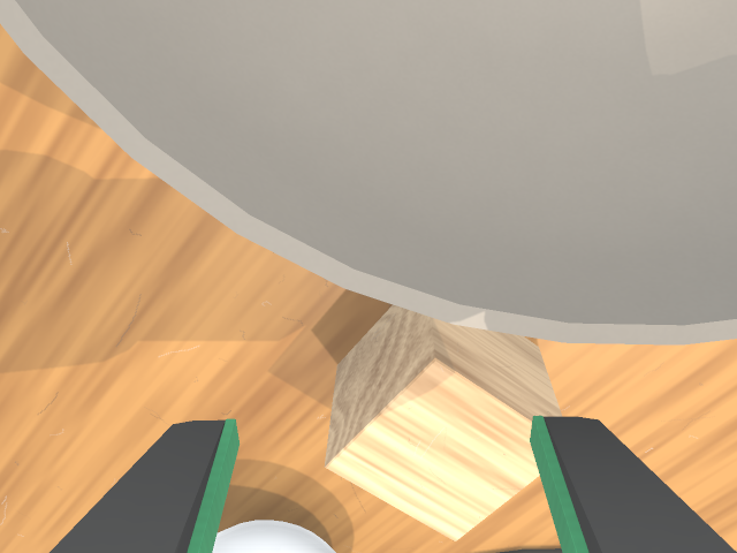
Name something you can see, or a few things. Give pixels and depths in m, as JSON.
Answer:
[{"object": "block", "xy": [438, 417], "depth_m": 0.127}]

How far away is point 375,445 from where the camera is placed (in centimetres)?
13.1

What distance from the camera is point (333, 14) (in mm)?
104

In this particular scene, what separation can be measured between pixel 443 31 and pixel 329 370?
0.09 metres

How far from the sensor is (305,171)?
0.09 meters

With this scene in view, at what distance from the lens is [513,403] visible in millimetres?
127

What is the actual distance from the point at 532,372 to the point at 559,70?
67 millimetres

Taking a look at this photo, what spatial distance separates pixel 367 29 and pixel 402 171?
0.03 metres

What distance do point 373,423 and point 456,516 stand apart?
0.03 meters

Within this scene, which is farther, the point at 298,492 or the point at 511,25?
the point at 298,492

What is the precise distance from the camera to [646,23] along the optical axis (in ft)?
0.37

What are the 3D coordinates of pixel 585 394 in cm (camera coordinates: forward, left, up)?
(16.8, -5.6, -3.1)

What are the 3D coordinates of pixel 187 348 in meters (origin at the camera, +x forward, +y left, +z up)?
(0.165, 0.047, -0.019)

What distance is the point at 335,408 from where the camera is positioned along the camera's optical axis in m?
0.15

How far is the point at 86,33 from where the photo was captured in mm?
72

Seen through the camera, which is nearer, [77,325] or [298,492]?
[77,325]

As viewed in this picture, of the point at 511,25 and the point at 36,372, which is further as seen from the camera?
the point at 36,372

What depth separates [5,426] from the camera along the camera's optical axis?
181 mm
